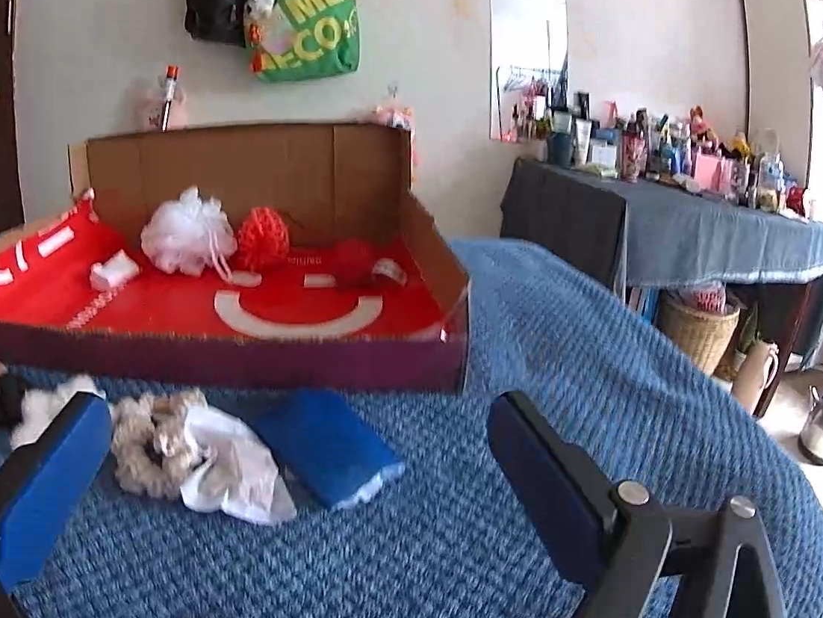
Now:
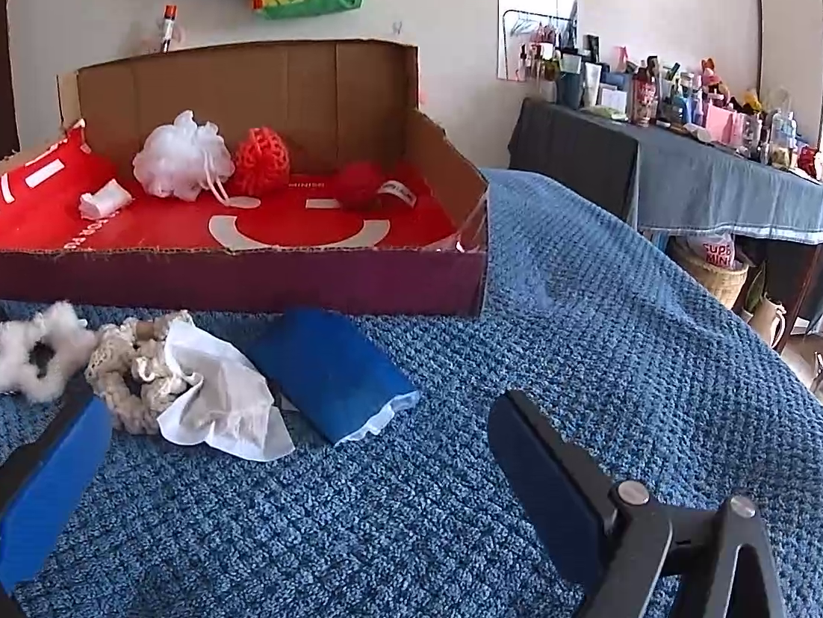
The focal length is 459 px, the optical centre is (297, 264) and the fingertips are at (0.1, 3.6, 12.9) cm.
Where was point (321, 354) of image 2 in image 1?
[319, 430]
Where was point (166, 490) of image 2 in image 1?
[186, 548]
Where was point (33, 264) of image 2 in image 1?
[55, 339]
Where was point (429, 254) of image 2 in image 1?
[415, 342]
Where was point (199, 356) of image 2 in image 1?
[213, 433]
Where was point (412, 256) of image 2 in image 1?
[401, 344]
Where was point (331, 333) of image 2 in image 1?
[328, 412]
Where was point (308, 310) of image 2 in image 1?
[308, 391]
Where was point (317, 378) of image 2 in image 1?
[316, 451]
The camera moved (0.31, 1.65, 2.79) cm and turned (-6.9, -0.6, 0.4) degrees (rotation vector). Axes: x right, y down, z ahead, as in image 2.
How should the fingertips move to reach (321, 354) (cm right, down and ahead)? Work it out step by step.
Same point in image 1: (319, 430)
Lens distortion: too large to triangulate
Depth ~ 18.8 cm
Right of the camera = (x - centre x) * depth / focal length = (321 - 297) * 18.8 / 459 = 1.0 cm
Down from the camera = (y - centre y) * depth / focal length = (354 - 264) * 18.8 / 459 = 3.7 cm
Offset = (right, down, depth) - fingertips = (1.0, 3.7, 18.8) - (0.1, 3.6, 12.9) = (0.9, 0.1, 5.9) cm
If I closed now, would that point be between the fingertips? no
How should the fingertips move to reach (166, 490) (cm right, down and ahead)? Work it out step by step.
Same point in image 1: (186, 548)
Lens distortion: too large to triangulate
Depth ~ 14.1 cm
Right of the camera ~ -4.6 cm
Down from the camera ~ 7.9 cm
Offset = (right, down, depth) - fingertips = (-4.6, 7.9, 14.1) - (0.1, 3.6, 12.9) = (-4.7, 4.3, 1.2) cm
If I closed now, would that point be between the fingertips? no
